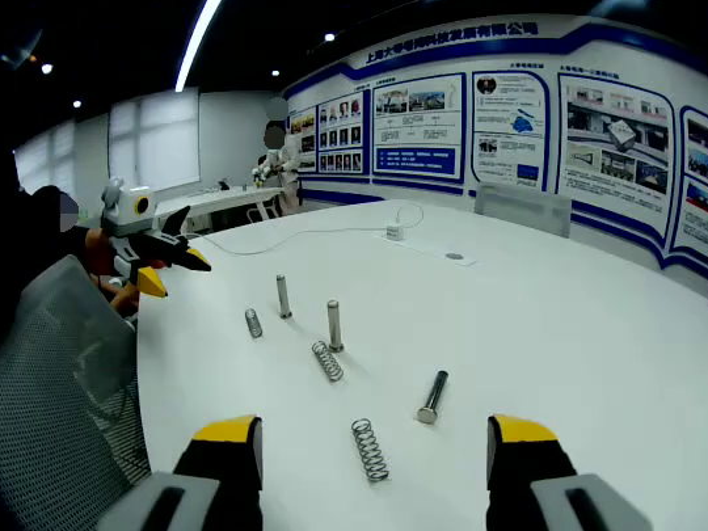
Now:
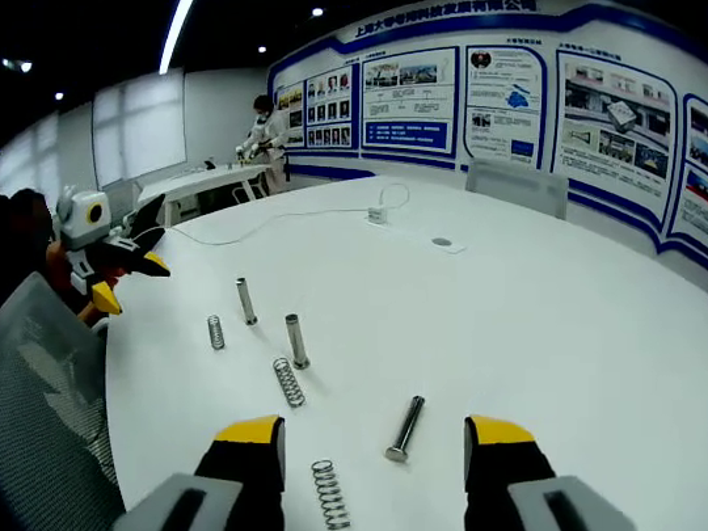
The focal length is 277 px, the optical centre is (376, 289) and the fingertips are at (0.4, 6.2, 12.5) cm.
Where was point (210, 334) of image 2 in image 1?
[248, 325]
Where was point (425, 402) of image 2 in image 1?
[448, 377]
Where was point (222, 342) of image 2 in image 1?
[259, 332]
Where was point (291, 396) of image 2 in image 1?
[330, 373]
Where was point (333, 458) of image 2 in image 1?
[370, 419]
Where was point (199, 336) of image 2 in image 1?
[237, 327]
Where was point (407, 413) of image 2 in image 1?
[433, 383]
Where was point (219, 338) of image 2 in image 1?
[257, 328]
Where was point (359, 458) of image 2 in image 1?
[394, 420]
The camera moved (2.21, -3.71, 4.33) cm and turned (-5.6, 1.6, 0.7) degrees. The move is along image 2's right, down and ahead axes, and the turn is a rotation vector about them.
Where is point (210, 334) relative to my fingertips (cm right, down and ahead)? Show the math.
Match in image 1: (248, 325)
Lens distortion: too large to triangulate
Estimated depth: about 27.2 cm
Right of the camera: about -18.9 cm
Down from the camera: about 5.1 cm
Offset = (right, down, depth) - fingertips = (-18.9, 5.1, 27.2) - (0.4, 6.2, 12.5) = (-19.3, -1.1, 14.7) cm
If I closed now, would that point be between the fingertips? no
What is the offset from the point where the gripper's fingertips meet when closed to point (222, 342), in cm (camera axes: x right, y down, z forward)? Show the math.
Match in image 1: (259, 332)
Lens distortion: too large to triangulate
Estimated depth: about 26.7 cm
Right of the camera: about -16.9 cm
Down from the camera: about 5.8 cm
Offset = (right, down, depth) - fingertips = (-16.9, 5.8, 26.7) - (0.4, 6.2, 12.5) = (-17.3, -0.4, 14.2) cm
If I closed now, would that point be between the fingertips? no
